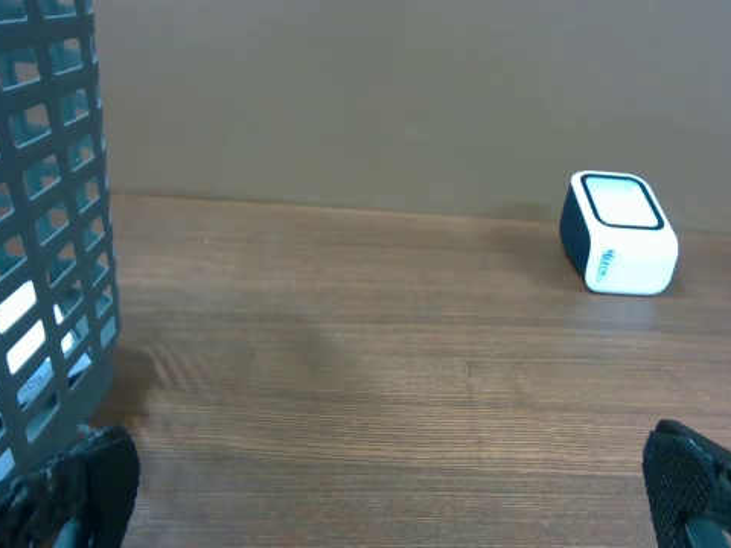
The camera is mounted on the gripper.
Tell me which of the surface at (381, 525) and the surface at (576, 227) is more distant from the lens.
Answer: surface at (576, 227)
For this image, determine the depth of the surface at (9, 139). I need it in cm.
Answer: 20.3
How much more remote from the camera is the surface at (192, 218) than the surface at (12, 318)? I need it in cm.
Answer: 36.0
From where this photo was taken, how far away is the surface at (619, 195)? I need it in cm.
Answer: 50.0
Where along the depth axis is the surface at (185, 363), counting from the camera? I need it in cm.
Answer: 37.2
